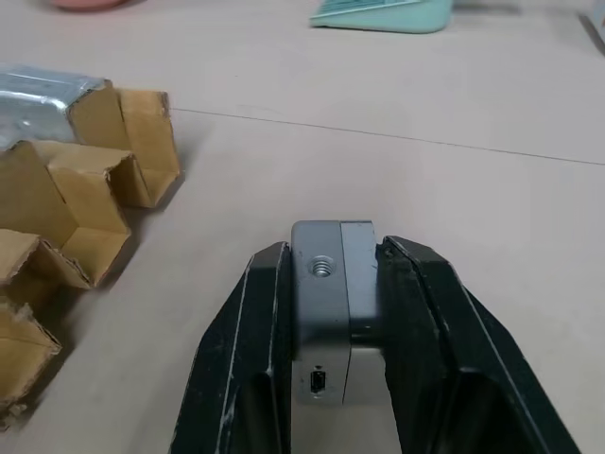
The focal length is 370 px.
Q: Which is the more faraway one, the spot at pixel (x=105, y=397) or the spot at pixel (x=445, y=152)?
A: spot at pixel (x=445, y=152)
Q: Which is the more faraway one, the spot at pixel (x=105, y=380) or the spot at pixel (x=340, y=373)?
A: spot at pixel (x=105, y=380)
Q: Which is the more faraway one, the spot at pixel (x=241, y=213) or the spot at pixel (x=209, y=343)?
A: spot at pixel (x=241, y=213)
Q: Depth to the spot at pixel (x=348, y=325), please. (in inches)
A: 3.1
